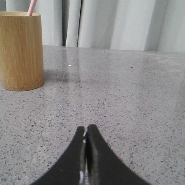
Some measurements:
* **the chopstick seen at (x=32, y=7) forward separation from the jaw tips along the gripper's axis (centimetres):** 22.2
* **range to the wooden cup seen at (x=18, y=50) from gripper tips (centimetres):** 24.2
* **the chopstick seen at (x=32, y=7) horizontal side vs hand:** left
